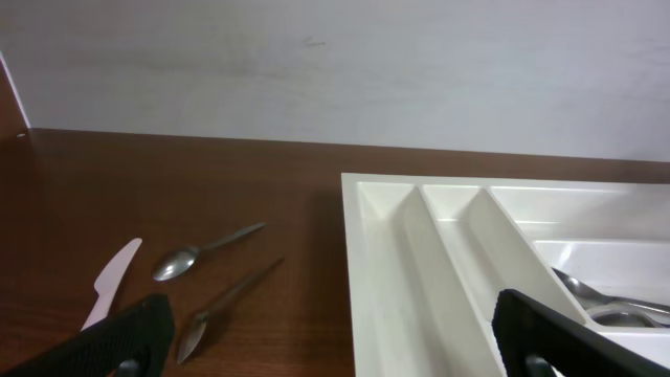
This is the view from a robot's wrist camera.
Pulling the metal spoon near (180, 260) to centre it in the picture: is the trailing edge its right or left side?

left

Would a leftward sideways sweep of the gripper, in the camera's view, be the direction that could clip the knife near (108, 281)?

yes

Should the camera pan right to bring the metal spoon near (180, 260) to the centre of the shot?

no

